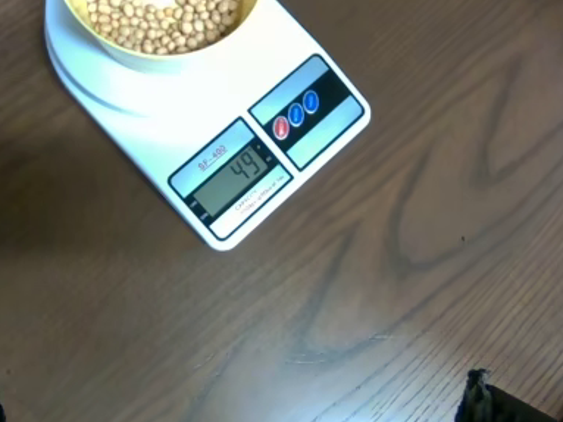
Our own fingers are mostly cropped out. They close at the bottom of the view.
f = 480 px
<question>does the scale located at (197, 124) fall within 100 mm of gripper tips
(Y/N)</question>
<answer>N</answer>
